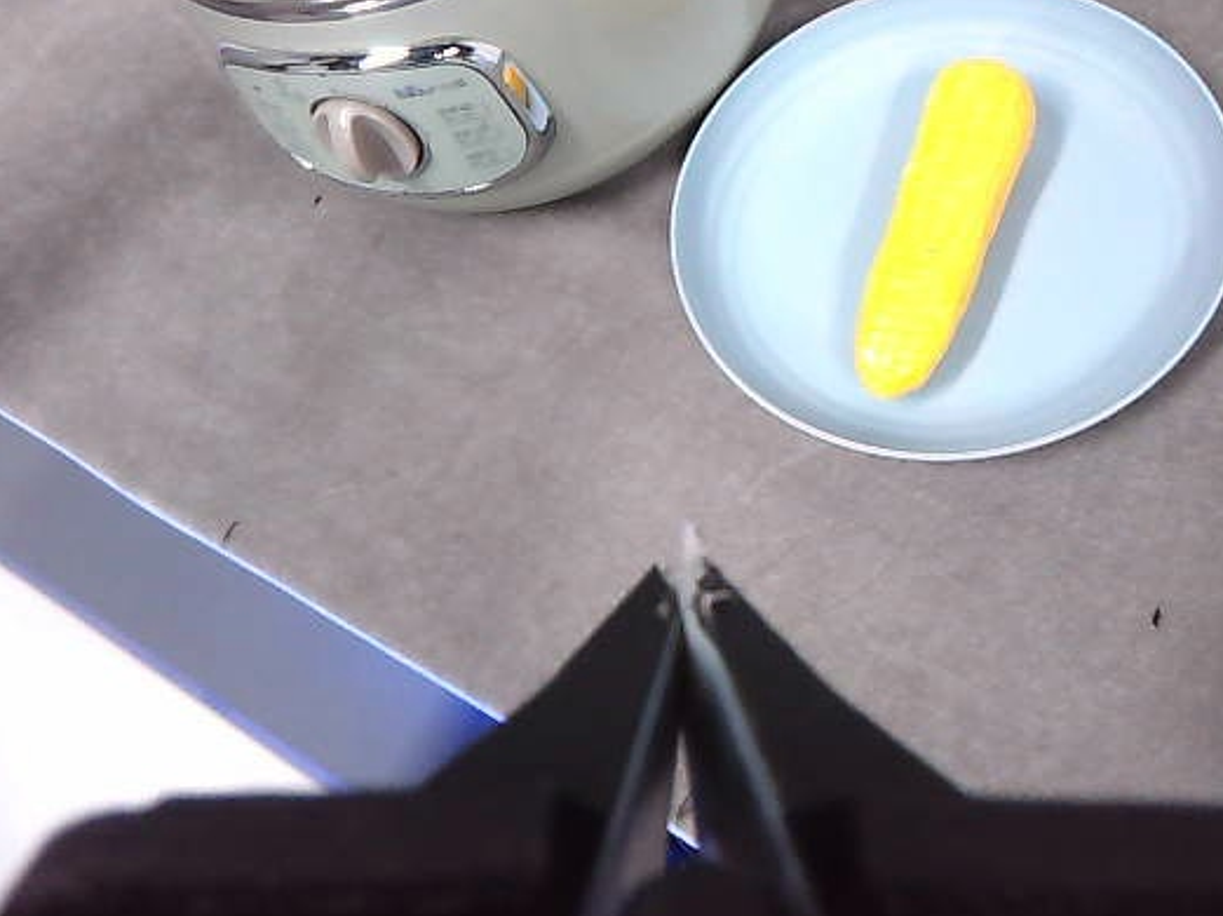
> I'm curious how wide the yellow corn is. Answer in centimetres. No need to be exact. Format: JSON
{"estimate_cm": 3}
